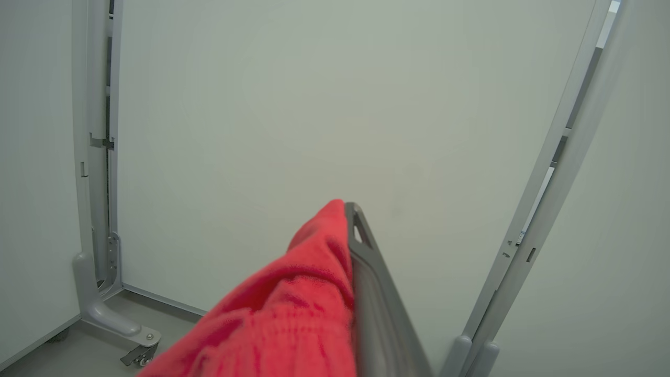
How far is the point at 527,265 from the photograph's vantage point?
56.4cm

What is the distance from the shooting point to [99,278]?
695 mm

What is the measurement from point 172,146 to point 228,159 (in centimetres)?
14.9

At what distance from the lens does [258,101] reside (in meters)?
0.563

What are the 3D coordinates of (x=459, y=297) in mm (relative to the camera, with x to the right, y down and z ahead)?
(298, 261, 604)

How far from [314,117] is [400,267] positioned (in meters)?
0.401

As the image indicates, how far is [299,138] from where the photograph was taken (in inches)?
22.54

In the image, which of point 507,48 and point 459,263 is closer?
point 507,48

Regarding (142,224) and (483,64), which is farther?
(142,224)

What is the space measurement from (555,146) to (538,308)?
0.371 metres

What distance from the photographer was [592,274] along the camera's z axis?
1.782 ft

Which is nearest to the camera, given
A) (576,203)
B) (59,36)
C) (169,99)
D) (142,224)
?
(59,36)

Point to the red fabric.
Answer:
(293, 314)

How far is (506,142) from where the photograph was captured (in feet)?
1.694

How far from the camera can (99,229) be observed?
665 millimetres

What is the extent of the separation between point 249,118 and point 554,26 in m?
0.627

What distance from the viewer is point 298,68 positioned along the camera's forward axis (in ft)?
1.742

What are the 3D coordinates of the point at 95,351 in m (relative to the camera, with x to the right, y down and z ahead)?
(-0.605, 0.414, 0.613)
